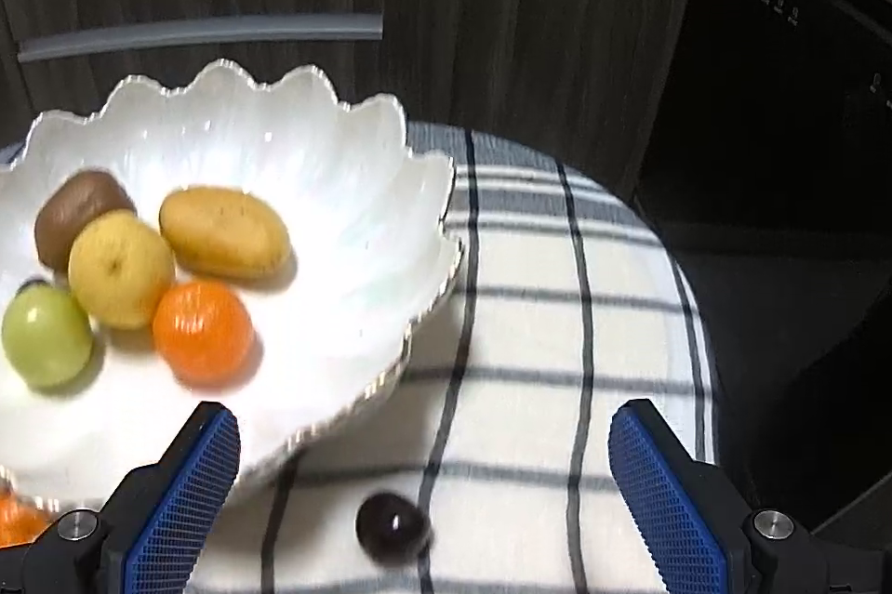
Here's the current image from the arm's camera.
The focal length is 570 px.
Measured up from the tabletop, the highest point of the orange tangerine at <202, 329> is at 4.5 cm.
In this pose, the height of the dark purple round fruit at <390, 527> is 2.3 cm.
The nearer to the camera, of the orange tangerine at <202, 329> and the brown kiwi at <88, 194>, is the orange tangerine.
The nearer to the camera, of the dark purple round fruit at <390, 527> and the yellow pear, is the dark purple round fruit.
